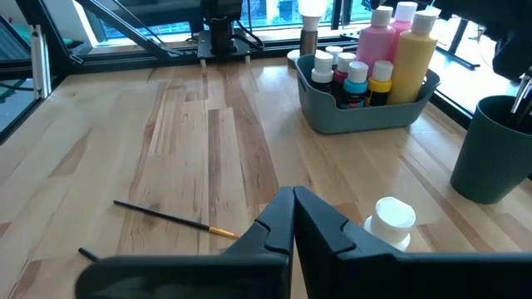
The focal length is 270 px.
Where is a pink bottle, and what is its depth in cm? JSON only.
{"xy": [376, 40], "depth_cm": 38.3}
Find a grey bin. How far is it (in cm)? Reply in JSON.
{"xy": [331, 120], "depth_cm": 39.8}
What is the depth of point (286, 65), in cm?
64.1
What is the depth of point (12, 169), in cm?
37.0
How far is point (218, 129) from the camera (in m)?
0.44
